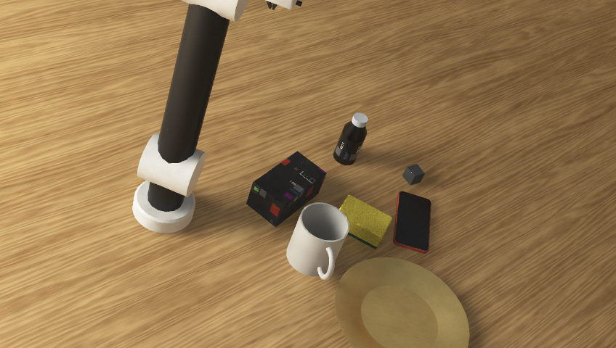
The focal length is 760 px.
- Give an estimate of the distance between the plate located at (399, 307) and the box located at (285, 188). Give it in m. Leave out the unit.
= 0.29
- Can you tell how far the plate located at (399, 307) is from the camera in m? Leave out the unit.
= 1.35
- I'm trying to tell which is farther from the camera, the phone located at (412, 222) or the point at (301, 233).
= phone located at (412, 222)
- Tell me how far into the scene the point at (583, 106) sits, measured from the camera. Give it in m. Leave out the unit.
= 1.98
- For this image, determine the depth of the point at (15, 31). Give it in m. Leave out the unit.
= 1.60
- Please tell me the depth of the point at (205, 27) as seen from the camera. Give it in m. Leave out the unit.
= 1.09
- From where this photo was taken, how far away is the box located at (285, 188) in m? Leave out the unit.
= 1.40
